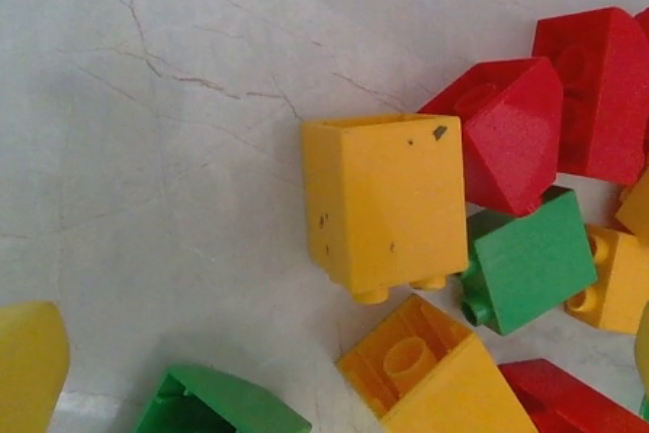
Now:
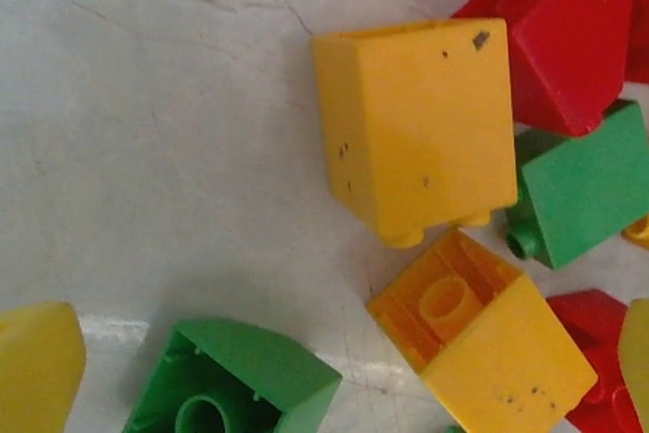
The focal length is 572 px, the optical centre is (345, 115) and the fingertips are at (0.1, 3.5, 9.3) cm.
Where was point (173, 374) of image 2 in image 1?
[162, 414]
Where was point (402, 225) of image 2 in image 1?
[371, 284]
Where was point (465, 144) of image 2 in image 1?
[424, 217]
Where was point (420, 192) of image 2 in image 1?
[386, 256]
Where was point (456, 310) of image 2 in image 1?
[415, 365]
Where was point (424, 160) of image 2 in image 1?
[391, 230]
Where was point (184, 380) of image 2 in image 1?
[172, 421]
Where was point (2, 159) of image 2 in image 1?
[32, 212]
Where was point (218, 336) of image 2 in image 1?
[206, 378]
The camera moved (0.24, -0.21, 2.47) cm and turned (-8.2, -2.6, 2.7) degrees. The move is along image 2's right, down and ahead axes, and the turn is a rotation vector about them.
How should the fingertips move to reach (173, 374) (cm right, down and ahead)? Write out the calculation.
Same point in image 1: (162, 414)
Lens distortion: small
Without the rotation = (162, 414) rotated by (8.2, 2.6, -2.7) degrees = (212, 320)
Parallax in y = 320 − 374 = -54 px
Pixels from centre = 320 − 115 = 205 px
Depth = (focal length × move down − pixels from centre × move ahead) ÷ parallax = (572 × (-0.21) − 205 × 2.47) ÷ (-54) = (-120.12 − 506.35) ÷ (-54) = -626.47 ÷ (-54) = 11.6 cm
Right of the camera = (x − centre x) × depth ÷ focal length = (173 − 345) × 11.6 ÷ 572 = -3.5 cm
Down from the camera = (y − centre y) × depth ÷ focal length = (374 − 115) × 11.6 ÷ 572 = 5.3 cm
From the fingertips = (right, down, depth) − fingertips = (-3.5, 5.3, 11.6) − (0.1, 3.5, 9.3) = (-3.6, 1.8, 2.3) cm
Would closing now pinch that exact spot? no
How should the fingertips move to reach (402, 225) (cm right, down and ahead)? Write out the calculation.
Same point in image 1: (371, 284)
Lens distortion: small
Without the rotation = (371, 284) rotated by (8.2, 2.6, -2.7) degrees = (402, 197)
Parallax in y = 197 − 225 = -28 px
Pixels from centre = 197 − 115 = 82 px
Depth = (focal length × move down − pixels from centre × move ahead) ÷ parallax = (572 × (-0.21) − 82 × 2.47) ÷ (-28) = (-120.12 − 202.54) ÷ (-28) = -322.66 ÷ (-28) = 11.5 cm
Right of the camera = (x − centre x) × depth ÷ focal length = (402 − 345) × 11.5 ÷ 572 = 1.1 cm
Down from the camera = (y − centre y) × depth ÷ focal length = (225 − 115) × 11.5 ÷ 572 = 2.2 cm
From the fingertips = (right, down, depth) − fingertips = (1.1, 2.2, 11.5) − (0.1, 3.5, 9.3) = (1.0, -1.3, 2.2) cm
Would closing now pinch that exact spot? no
